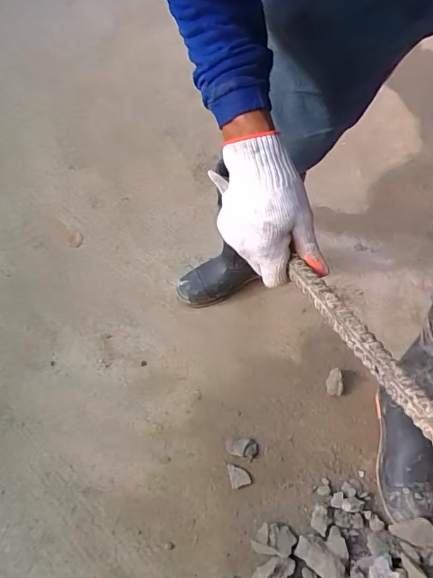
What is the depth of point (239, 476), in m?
0.823
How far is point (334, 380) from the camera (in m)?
0.903
